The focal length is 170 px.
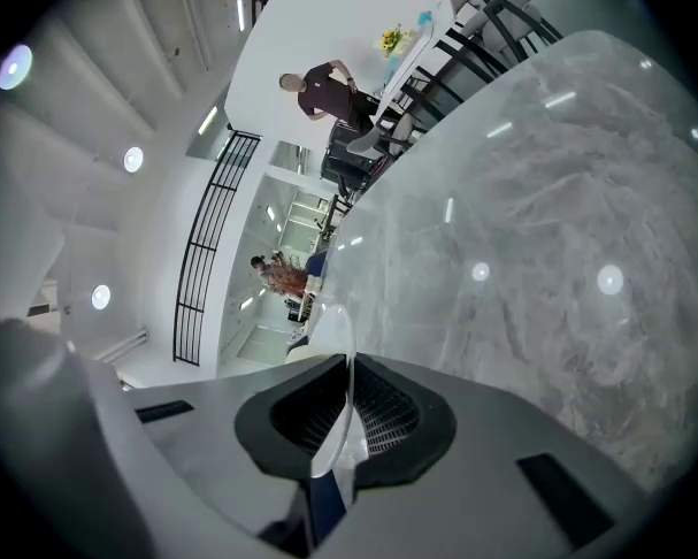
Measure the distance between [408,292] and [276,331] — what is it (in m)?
7.71

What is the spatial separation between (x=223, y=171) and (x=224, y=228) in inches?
58.44

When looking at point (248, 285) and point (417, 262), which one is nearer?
point (417, 262)

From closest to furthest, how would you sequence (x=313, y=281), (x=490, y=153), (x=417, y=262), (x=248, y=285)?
1. (x=490, y=153)
2. (x=417, y=262)
3. (x=313, y=281)
4. (x=248, y=285)

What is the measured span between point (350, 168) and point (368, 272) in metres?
3.44

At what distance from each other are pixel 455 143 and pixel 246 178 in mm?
4642

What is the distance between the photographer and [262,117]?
253.9 cm

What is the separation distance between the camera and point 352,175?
307.9 cm

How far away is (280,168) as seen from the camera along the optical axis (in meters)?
3.54

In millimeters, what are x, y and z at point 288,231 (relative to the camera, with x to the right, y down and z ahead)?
(-2217, -1722, 5975)

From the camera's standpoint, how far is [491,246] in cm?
12.0

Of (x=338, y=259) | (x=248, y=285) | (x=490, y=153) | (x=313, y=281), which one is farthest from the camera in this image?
(x=248, y=285)

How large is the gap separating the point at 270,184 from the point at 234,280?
8.901 ft

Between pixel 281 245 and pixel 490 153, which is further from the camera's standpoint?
pixel 281 245

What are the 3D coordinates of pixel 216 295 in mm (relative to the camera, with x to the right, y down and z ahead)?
(-3043, 391, 3453)

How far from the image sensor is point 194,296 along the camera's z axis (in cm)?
335.3

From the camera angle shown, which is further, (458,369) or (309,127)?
(309,127)

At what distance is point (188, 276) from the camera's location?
3272 mm

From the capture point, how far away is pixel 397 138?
1.12 meters

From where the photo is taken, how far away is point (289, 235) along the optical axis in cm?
600.1

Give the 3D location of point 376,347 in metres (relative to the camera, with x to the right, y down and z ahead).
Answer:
(0.042, 0.104, 0.255)

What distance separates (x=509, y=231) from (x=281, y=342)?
727.6cm

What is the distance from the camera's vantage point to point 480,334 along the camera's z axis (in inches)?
4.51
